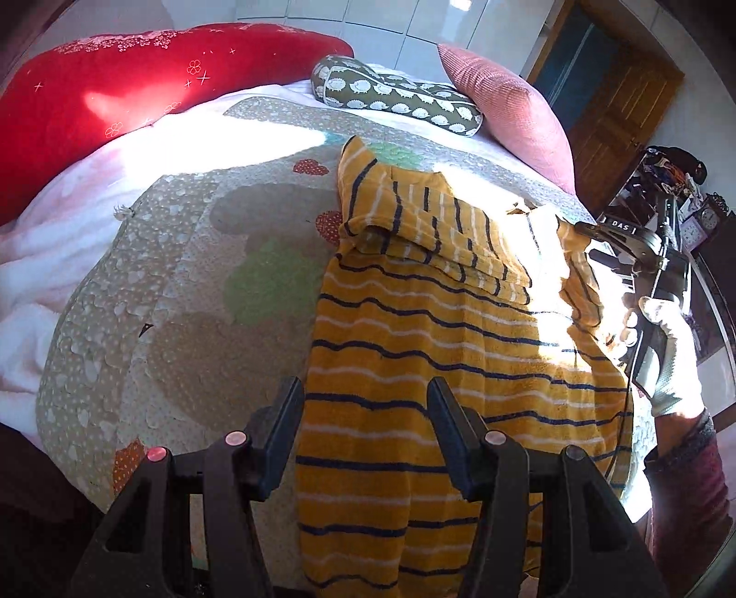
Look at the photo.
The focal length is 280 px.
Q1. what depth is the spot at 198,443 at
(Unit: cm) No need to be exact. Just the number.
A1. 13

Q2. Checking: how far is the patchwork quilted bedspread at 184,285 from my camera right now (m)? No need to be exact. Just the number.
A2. 0.20

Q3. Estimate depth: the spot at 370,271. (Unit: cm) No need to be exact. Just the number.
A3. 24

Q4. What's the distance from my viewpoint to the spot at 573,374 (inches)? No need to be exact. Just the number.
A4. 9

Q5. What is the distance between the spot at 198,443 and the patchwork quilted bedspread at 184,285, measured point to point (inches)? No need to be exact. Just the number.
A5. 5

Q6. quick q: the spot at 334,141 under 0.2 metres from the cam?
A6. No

